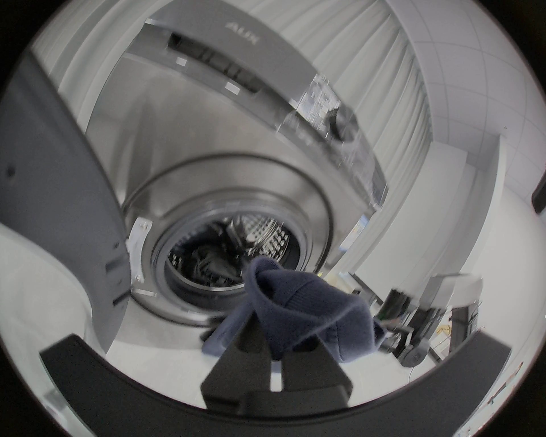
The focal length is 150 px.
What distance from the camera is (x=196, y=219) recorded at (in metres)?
0.19

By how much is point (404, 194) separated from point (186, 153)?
266.4 centimetres

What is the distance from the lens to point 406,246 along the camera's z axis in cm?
176.9

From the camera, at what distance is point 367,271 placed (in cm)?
210.4

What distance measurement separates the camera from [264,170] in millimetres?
198

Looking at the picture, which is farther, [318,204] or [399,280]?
[399,280]

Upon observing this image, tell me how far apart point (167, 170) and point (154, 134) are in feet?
0.14

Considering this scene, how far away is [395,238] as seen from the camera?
1920mm

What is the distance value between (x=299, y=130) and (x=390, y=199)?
208.2cm

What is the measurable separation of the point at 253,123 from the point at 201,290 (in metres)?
0.40

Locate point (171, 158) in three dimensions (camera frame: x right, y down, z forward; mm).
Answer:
(-115, -67, 139)

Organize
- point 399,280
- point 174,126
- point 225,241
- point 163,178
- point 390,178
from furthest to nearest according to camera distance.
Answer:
point 399,280
point 390,178
point 225,241
point 163,178
point 174,126

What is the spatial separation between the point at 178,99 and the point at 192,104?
1.6cm

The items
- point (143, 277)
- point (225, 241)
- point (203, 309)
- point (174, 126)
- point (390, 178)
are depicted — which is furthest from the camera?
point (390, 178)

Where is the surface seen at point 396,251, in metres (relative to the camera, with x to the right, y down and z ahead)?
(1.934, 0.531, 1.862)

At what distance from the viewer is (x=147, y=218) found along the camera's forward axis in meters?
0.16

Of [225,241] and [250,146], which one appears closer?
[250,146]

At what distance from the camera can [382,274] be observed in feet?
6.32

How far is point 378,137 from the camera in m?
0.97

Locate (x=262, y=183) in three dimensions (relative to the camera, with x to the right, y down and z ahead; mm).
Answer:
(-15, -50, 209)

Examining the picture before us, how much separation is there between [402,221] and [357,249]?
38.64 inches

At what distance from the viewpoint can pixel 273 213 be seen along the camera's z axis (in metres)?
0.23

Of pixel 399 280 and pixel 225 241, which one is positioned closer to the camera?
pixel 225 241
